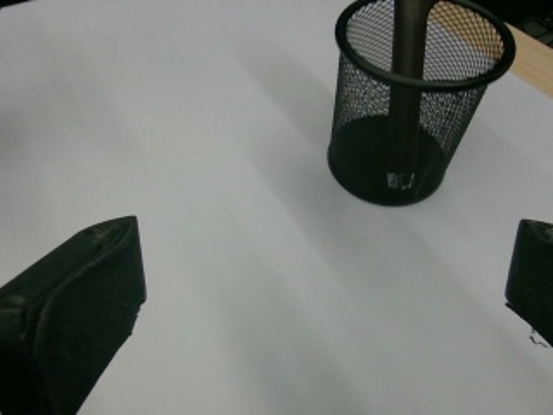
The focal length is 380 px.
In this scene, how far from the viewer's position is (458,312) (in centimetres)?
20.3

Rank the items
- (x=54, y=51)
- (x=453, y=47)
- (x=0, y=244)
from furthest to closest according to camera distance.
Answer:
(x=54, y=51) > (x=0, y=244) > (x=453, y=47)

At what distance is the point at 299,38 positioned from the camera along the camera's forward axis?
1.189 feet

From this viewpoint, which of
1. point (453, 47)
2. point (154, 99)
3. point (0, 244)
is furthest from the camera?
point (154, 99)

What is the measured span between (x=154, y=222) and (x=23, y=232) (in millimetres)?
84

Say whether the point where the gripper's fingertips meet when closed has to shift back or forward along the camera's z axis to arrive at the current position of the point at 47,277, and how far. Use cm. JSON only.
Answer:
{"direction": "back", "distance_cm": 5.3}

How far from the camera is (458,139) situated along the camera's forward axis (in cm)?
20.7

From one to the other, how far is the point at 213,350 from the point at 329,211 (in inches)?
4.32

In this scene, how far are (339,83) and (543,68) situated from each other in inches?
10.86

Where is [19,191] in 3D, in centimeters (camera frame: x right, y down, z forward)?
(-17.8, -1.1, 26.7)

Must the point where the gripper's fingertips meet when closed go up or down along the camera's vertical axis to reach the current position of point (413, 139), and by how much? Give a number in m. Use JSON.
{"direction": "up", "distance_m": 0.044}

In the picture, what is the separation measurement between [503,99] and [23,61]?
0.428 meters

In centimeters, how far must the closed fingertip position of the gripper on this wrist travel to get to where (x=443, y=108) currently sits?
10.7

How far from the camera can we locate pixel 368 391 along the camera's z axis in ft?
0.600

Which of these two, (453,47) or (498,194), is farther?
(498,194)

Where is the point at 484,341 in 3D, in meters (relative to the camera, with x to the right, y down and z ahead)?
(0.111, 0.071, 0.194)

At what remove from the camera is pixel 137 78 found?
0.336 metres

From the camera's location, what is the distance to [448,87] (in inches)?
6.41

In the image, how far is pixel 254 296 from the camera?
0.215m

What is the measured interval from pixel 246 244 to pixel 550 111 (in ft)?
0.866

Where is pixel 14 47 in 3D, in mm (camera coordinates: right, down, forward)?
(-250, -153, 367)

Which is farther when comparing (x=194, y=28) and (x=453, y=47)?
(x=194, y=28)

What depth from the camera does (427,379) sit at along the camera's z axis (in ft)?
0.606

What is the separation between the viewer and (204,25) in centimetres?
38.2

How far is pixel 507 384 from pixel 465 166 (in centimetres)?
14.3

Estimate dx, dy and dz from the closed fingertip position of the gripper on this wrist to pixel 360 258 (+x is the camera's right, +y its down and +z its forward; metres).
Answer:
(0.037, 0.022, 0.113)

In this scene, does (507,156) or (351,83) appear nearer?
(351,83)
